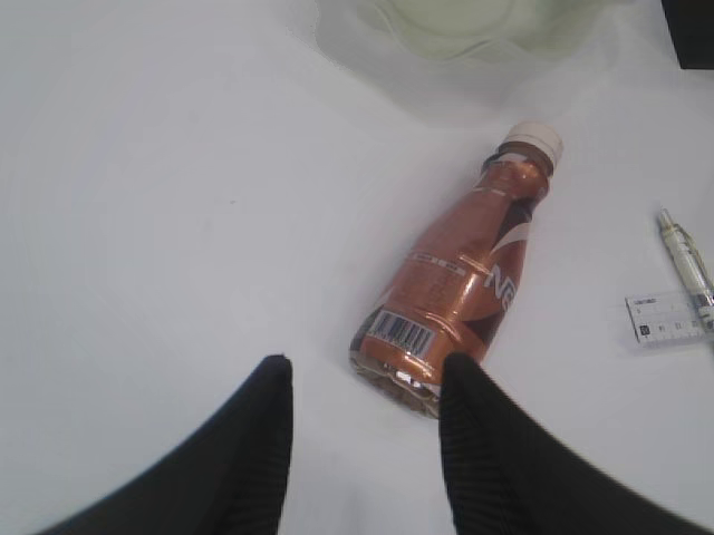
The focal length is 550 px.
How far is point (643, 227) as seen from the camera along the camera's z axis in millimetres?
330

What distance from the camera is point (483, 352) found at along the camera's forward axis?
0.822 feet

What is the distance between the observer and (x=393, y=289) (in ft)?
0.844

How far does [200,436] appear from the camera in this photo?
0.086m

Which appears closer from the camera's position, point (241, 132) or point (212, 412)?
point (212, 412)

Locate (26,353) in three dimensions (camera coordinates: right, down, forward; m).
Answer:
(-0.162, 0.051, 0.271)

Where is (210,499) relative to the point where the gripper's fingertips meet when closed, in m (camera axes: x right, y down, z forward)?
(-0.020, -0.001, -0.052)

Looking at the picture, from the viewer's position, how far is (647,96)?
364mm

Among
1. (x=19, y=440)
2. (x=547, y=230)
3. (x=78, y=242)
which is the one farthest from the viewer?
(x=547, y=230)

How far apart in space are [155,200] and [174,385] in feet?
0.335

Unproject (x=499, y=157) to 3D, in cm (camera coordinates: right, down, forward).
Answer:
(7.5, -4.9, 29.2)

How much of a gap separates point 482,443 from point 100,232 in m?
0.264

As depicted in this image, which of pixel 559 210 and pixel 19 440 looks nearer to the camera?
pixel 19 440

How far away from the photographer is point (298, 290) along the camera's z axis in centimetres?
29.6

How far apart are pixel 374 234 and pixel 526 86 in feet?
0.482

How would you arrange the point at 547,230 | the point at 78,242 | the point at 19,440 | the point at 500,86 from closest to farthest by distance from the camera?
the point at 19,440
the point at 78,242
the point at 547,230
the point at 500,86

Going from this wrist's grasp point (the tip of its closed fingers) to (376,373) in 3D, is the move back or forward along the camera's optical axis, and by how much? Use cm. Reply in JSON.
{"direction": "forward", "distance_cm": 13.6}

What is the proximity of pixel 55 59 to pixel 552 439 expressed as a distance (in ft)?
1.154

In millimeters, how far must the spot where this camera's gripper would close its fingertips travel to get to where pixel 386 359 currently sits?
118

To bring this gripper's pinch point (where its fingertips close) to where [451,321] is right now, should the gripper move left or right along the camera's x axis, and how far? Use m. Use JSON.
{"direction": "right", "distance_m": 0.039}

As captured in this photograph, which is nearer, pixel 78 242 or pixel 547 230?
pixel 78 242

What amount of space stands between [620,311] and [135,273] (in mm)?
266

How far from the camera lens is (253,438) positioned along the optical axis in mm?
85

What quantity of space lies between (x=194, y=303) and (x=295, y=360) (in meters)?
0.061

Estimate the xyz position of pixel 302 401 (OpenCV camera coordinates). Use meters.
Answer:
(-0.028, 0.077, 0.276)

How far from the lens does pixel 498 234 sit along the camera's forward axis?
0.854 ft

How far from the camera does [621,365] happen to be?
0.299 meters
